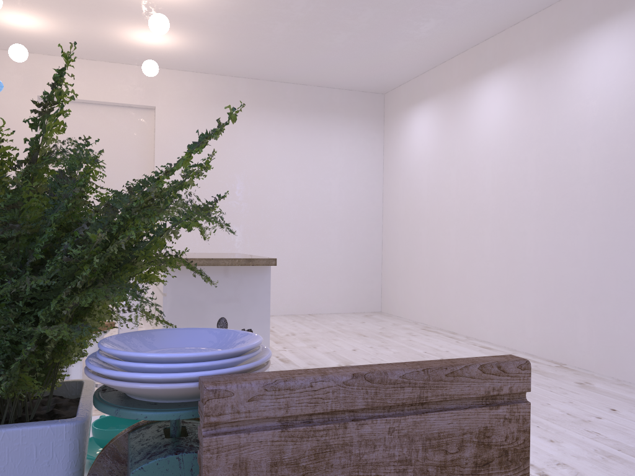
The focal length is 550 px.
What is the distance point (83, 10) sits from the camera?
480 centimetres

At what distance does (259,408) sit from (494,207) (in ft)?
16.8

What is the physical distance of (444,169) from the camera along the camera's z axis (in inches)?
236

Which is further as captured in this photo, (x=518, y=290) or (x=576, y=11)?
(x=518, y=290)

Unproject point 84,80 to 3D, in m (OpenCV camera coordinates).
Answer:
(-2.59, -1.76, 6.12)

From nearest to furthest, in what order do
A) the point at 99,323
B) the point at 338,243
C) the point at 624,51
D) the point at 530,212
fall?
1. the point at 99,323
2. the point at 624,51
3. the point at 530,212
4. the point at 338,243

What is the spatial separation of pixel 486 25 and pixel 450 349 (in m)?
2.95

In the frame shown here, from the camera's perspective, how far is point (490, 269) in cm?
524

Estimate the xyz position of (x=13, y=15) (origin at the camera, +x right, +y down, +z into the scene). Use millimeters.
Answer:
(-2728, -1998, 4942)

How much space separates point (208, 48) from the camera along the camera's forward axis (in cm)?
571

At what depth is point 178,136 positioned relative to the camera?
6477 millimetres

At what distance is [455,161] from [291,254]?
2354 millimetres

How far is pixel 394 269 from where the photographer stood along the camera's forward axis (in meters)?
7.07

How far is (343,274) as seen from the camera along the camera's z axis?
23.6 ft

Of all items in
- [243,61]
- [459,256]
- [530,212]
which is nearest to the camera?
[530,212]

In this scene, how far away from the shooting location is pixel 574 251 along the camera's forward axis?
14.1 feet

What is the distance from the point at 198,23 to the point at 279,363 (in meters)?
3.16

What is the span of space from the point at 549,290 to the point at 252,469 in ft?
15.0

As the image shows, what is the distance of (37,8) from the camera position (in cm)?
477

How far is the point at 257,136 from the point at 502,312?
3.57 m

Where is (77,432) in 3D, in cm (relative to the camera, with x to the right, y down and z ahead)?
(-22, 18, 50)

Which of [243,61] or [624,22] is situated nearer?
[624,22]

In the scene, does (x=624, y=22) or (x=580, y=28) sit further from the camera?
(x=580, y=28)
